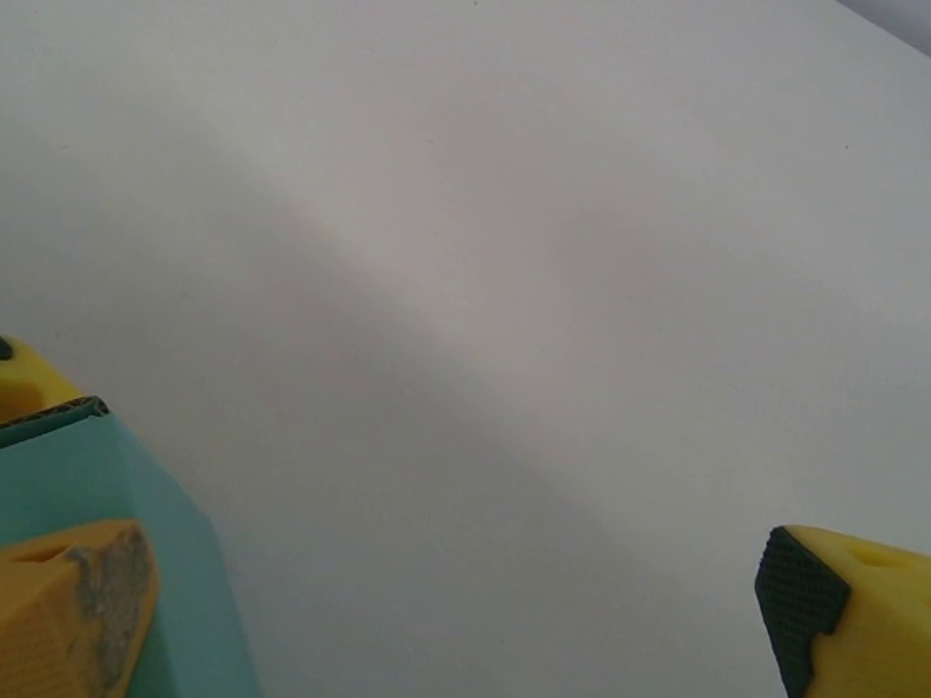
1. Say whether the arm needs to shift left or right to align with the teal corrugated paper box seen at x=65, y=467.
left
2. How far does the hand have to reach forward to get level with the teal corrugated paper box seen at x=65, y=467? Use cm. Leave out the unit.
2.4
